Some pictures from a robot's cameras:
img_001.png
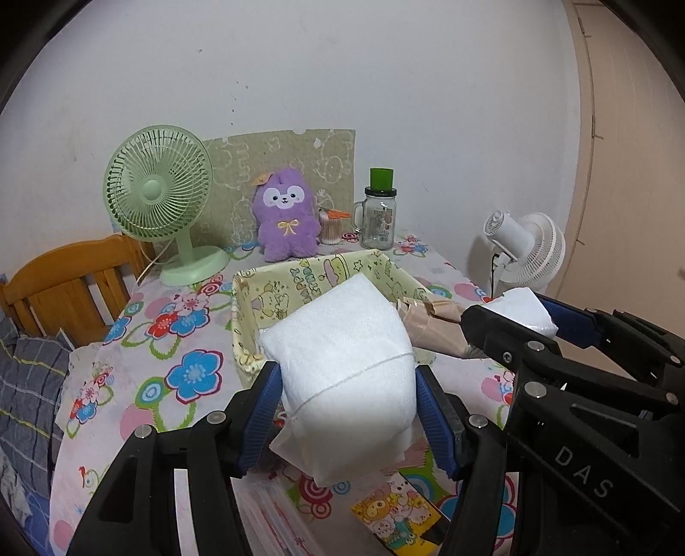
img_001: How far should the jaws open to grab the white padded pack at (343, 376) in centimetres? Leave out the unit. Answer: 5.8
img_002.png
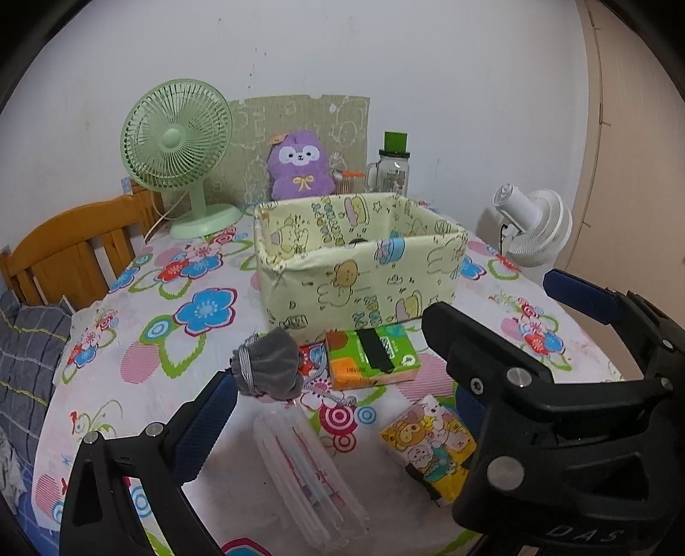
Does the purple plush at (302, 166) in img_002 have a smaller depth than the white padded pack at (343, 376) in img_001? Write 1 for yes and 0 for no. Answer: 0
